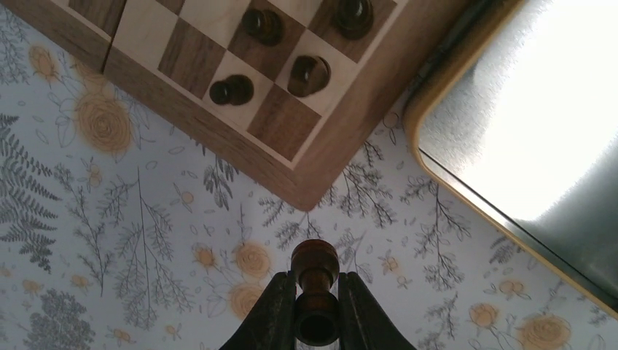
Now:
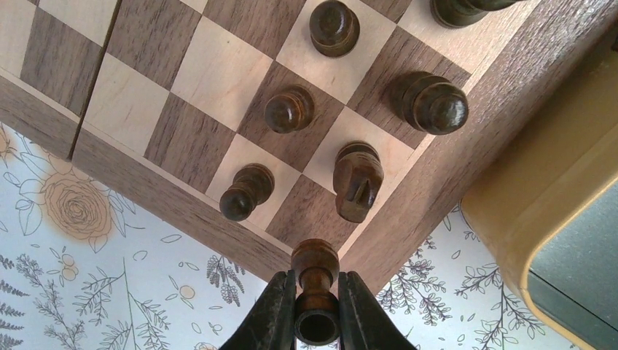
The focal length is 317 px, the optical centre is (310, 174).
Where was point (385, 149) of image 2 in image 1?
[335, 63]
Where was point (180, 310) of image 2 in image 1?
[181, 214]
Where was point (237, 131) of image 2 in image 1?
[227, 48]
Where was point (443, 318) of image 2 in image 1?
[390, 222]
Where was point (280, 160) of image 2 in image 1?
[258, 72]
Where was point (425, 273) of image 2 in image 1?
[375, 181]
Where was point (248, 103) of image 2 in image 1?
[236, 25]
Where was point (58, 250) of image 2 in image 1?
[87, 160]
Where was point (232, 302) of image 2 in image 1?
[223, 206]
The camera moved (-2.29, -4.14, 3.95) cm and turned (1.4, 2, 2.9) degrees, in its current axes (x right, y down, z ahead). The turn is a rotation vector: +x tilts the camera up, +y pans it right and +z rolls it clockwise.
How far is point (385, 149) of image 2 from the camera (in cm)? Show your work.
Same point in image 1: (335, 63)
Lens distortion: small
Without the rotation = (335, 63) rotated by (-1.4, -2, -2.9) degrees = (318, 71)
Parallax in y = 71 - 149 = -78 px
Pixels from centre = 71 - 174 = -103 px
Depth = (focal length * move down - pixels from centre * move ahead) / parallax = (317 * (-4.14) - (-103) * 3.95) / (-78) = (-1312.38 - (-406.85)) / (-78) = -905.53 / (-78) = 11.6 cm
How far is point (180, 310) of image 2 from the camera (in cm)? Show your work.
Same point in image 1: (181, 214)
Lens distortion: small
Without the rotation = (181, 214) rotated by (-1.4, -2, -2.9) degrees = (170, 229)
Parallax in y = 229 - 310 = -81 px
Pixels from centre = 229 - 174 = 55 px
Depth = (focal length * move down - pixels from centre * move ahead) / parallax = (317 * (-4.14) - 55 * 3.95) / (-81) = (-1312.38 - 217.25) / (-81) = -1529.63 / (-81) = 18.9 cm
